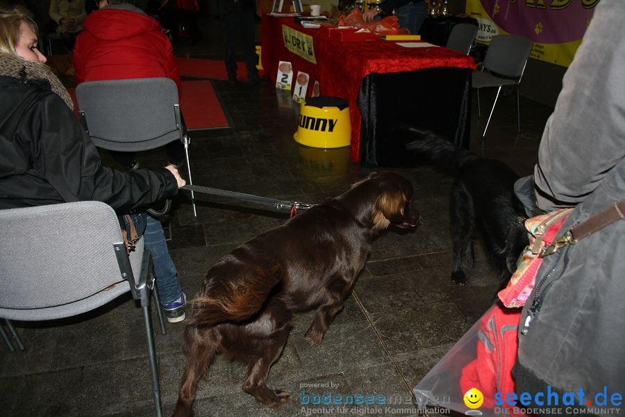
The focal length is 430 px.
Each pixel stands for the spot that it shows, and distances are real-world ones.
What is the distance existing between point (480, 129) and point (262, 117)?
2.76 meters

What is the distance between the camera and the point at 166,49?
3.11 metres

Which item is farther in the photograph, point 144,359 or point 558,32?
point 558,32

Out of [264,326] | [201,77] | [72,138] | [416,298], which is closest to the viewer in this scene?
[72,138]

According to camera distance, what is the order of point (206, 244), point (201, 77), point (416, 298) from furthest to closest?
1. point (201, 77)
2. point (206, 244)
3. point (416, 298)

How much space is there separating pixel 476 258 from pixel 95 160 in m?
2.42

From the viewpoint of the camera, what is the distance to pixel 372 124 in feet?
13.2

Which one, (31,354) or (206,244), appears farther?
(206,244)

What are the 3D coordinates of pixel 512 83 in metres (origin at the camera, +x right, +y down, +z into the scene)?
(2.26, -1.41, 4.81)

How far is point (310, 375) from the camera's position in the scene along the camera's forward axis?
2.01m

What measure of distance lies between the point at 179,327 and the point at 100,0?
8.28 feet

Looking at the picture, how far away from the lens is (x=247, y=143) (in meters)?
4.74

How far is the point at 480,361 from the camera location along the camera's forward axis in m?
1.45

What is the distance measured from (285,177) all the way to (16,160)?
2.72 metres

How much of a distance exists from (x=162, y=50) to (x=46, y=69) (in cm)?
165

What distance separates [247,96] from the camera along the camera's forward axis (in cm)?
640

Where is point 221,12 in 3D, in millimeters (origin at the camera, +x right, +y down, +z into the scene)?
(-1401, -2999, 6527)

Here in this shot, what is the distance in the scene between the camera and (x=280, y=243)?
178cm

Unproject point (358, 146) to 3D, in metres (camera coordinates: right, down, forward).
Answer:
(0.46, -0.61, 4.23)

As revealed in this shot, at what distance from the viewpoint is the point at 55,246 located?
1.28m

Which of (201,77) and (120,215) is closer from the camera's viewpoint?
(120,215)

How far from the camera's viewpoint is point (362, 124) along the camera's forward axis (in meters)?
4.07

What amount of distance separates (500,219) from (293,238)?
43.4 inches
